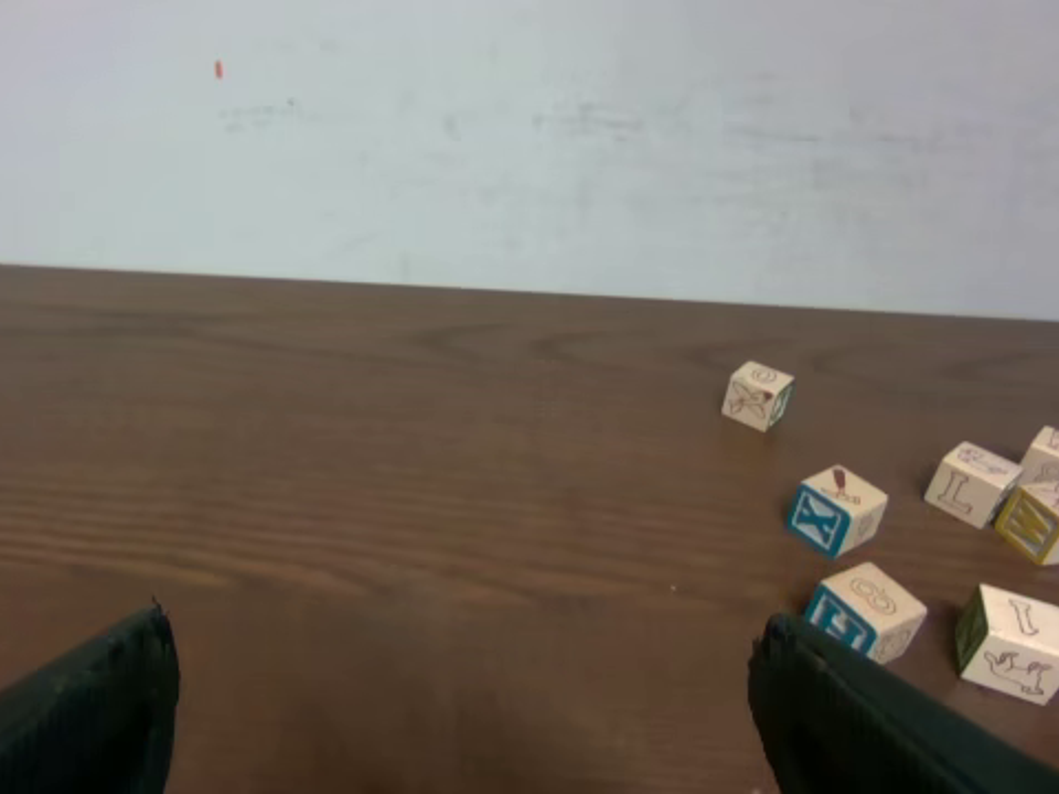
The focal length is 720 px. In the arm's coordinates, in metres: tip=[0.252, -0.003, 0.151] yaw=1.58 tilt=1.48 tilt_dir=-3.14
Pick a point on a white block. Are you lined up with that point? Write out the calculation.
White block: pixel (974, 481)
Where the gripper would land, going straight down: below the picture
Gap right in the picture ≈ 0.275 m
Gap up in the picture ≈ 0.230 m
Picture right, in the arm's axes = (cos(yaw), sin(yaw)) = (cos(1.58), sin(1.58)) = (-0.009, 1.000)
Picture up, in the arm's axes = (-sin(yaw), cos(yaw)) = (-1.000, -0.009)
Move = gap right × picture right + gap up × picture up = 0.275 × (-0.009, 1.000) + 0.230 × (-1.000, -0.009) = (-0.232, 0.273) m
Target = tip + move = (0.252, -0.003) + (-0.232, 0.273) = (0.020, 0.270) m
Length of the move = √((-0.232)² + 0.273²) = 0.358 m
Lined up (within 0.02 m)? 0.358 ≥ 0.02, so no
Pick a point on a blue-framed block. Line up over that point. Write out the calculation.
Blue-framed block: pixel (821, 519)
Where the gripper would land, going straight down: below the picture
Gap right in the picture ≈ 0.184 m
Gap up in the picture ≈ 0.204 m
Picture right, in the arm's axes = (cos(yaw), sin(yaw)) = (cos(1.58), sin(1.58)) = (-0.009, 1.000)
Picture up, in the arm's axes = (-sin(yaw), cos(yaw)) = (-1.000, -0.009)
Move = gap right × picture right + gap up × picture up = 0.184 × (-0.009, 1.000) + 0.204 × (-1.000, -0.009) = (-0.206, 0.182) m
Target = tip + move = (0.252, -0.003) + (-0.206, 0.182) = (0.046, 0.179) m
Length of the move = √((-0.206)² + 0.182²) = 0.275 m
Lined up before moving (within 0.02 m)? 0.275 ≥ 0.02, so no
